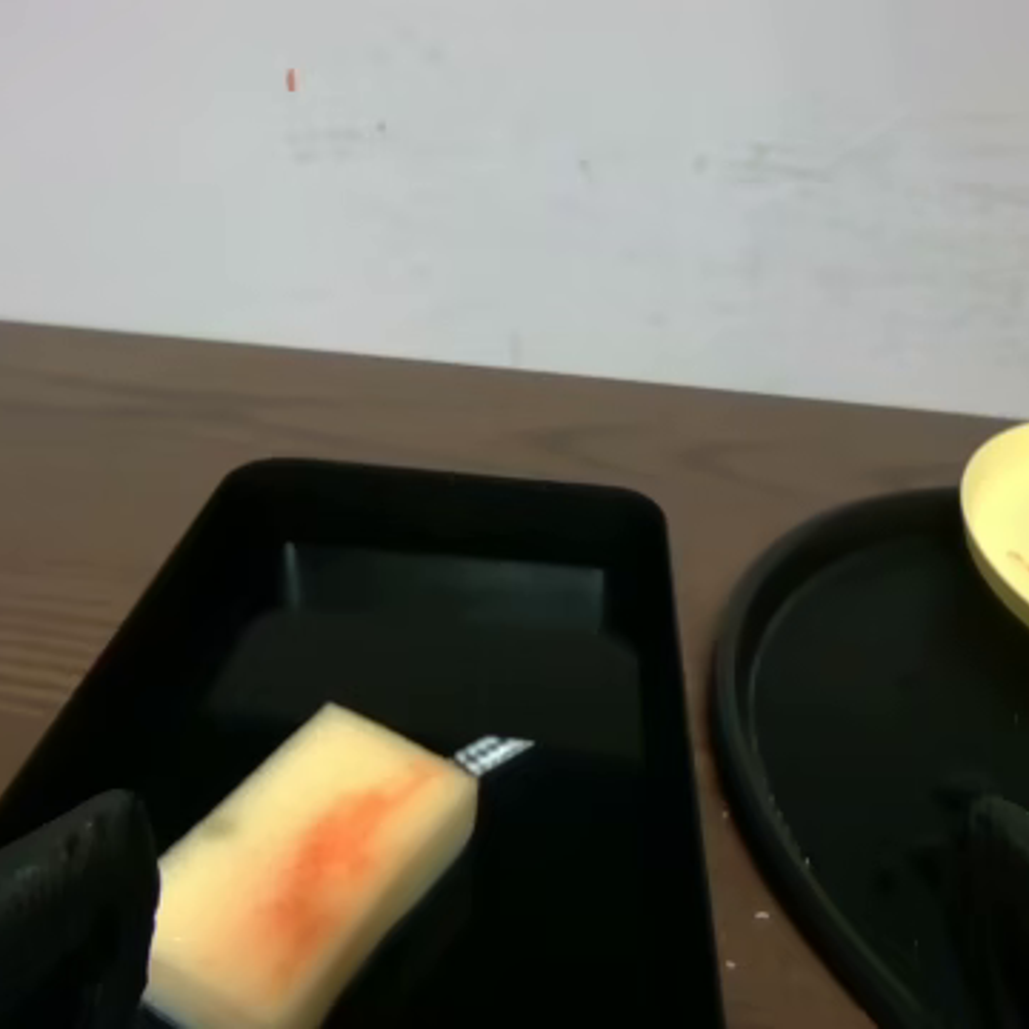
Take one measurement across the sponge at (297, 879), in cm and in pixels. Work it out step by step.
Actual size ≈ 5.8 cm
Edge pixels: (213, 810), (379, 946)
Apparent size = √((379 − 213)² + (946 − 810)²) = 215 px
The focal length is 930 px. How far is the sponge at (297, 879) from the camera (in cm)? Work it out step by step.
Distance = focal length × actual size ÷ apparent size = 930 × 5.8 ÷ 215 = 25.1 cm
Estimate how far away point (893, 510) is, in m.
0.46
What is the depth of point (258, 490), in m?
0.40
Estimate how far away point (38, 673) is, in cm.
34.3
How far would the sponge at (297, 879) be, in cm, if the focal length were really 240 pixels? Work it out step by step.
Distance = focal length × actual size ÷ apparent size = 240 × 5.8 ÷ 215 = 6.5 cm
